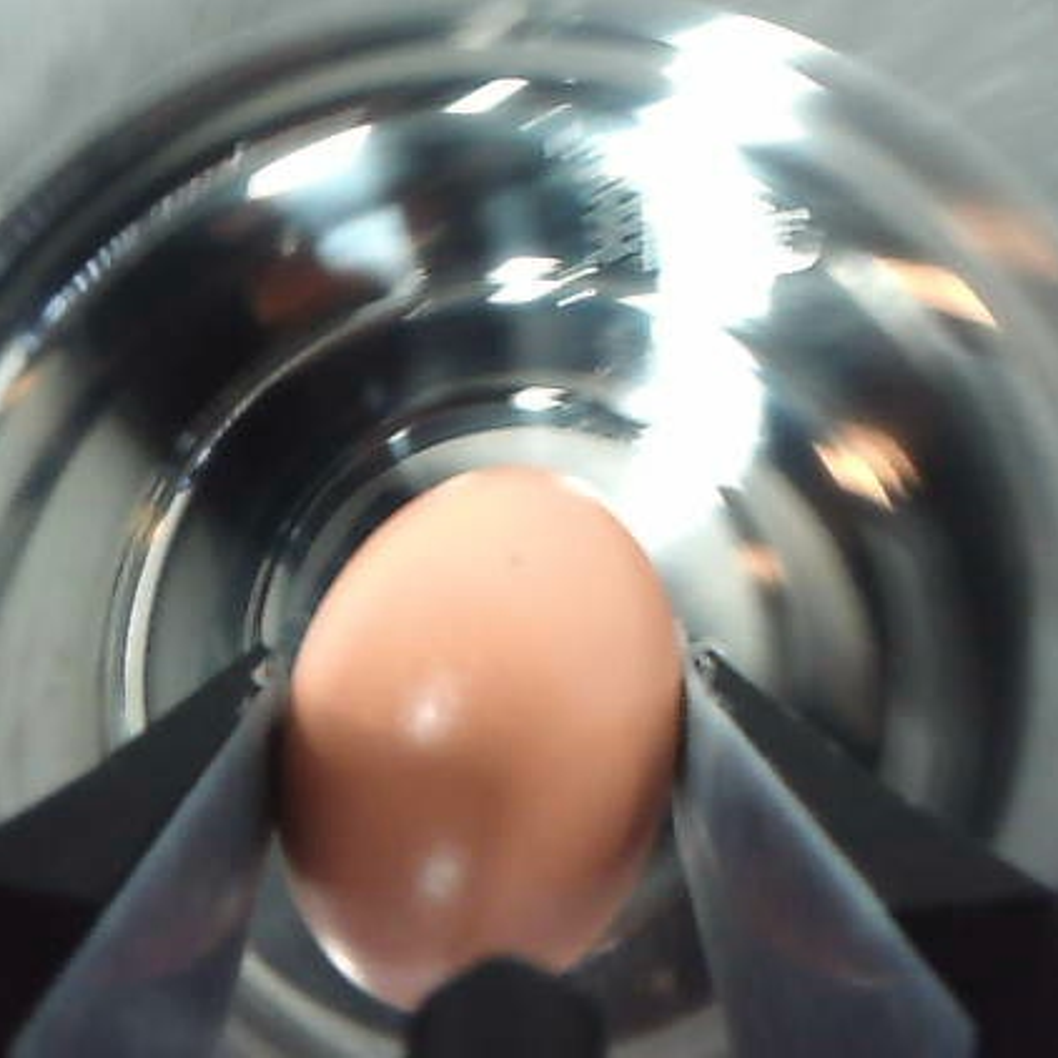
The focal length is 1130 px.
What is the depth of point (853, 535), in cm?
25.1
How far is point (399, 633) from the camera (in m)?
0.111
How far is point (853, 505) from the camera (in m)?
0.248
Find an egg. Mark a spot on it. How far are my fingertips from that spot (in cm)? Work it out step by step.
Where the fingertips would meet: at (490, 671), depth ≈ 13.4 cm
Egg: at (485, 733), depth ≈ 10.4 cm
Forward = object depth − fingertip depth = 10.4 − 13.4 = -3.0 cm
Right of the fingertips ≈ 0.0 cm
Down from the fingertips ≈ 0.0 cm
Straight-line distance = √(forward² + right² + down²) = √((-3.0)² + 0.0² + 0.0²) = 3.0 cm
